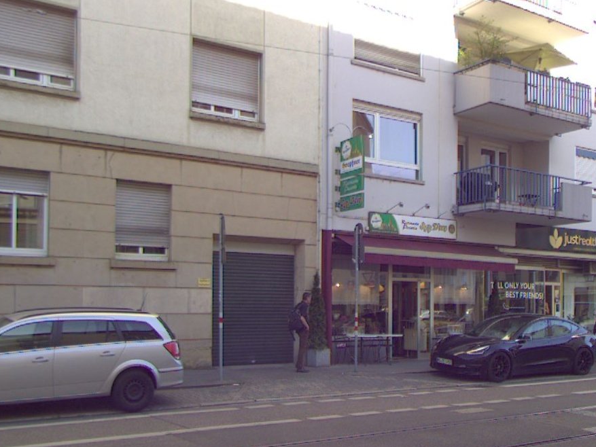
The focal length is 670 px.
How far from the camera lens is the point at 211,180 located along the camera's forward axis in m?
15.5

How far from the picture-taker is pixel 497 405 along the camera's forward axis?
371 inches

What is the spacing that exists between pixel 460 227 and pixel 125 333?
1148 cm

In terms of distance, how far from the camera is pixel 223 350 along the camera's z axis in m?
15.6

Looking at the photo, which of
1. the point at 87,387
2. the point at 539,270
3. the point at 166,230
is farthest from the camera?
the point at 539,270

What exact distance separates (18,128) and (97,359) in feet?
18.2

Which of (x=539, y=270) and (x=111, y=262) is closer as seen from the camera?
(x=111, y=262)

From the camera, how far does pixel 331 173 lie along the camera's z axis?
1710cm

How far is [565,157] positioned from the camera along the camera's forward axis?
71.0 feet

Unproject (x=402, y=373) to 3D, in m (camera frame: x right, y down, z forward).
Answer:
(2.27, 3.11, 14.08)

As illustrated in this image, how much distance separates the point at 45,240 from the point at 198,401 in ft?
16.6

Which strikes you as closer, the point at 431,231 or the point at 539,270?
the point at 431,231

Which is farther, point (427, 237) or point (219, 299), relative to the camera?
point (427, 237)

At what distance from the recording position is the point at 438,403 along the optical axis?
9.67m

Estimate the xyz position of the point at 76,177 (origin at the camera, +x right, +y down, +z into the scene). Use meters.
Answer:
(-4.44, -0.85, 14.04)

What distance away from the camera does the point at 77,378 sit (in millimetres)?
9945

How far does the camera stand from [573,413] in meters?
8.55

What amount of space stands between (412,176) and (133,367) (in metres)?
10.4

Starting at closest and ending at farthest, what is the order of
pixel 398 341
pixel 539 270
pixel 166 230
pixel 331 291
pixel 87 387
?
1. pixel 87 387
2. pixel 166 230
3. pixel 331 291
4. pixel 398 341
5. pixel 539 270

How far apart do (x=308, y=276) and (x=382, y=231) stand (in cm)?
270

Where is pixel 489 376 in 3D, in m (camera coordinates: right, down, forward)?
(4.21, 3.20, 14.16)

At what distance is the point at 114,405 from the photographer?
33.8 ft

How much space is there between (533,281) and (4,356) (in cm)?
2030
